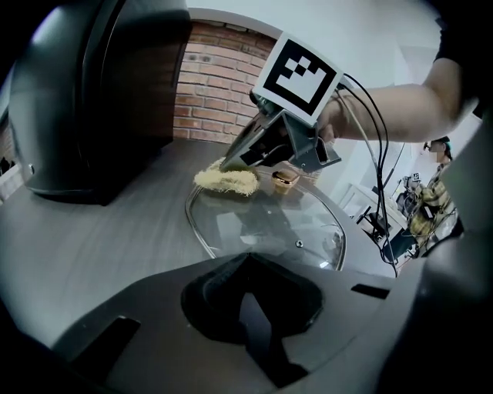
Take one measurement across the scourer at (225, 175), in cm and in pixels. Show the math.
Physical span ≈ 8.8 cm
Endpoints: (200, 171), (257, 181)
Span in the image = √((257 − 200)² + (181 − 171)²) = 58 px
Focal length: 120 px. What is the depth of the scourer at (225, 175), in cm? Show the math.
Distance = focal length × physical span / span in the image = 120 × 8.8 / 58 = 18.2 cm
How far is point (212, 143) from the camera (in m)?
0.590
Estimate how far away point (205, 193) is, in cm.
21.3
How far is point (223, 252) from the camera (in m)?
0.133
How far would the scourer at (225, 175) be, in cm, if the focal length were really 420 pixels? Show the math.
Distance = focal length × physical span / span in the image = 420 × 8.8 / 58 = 63.7 cm
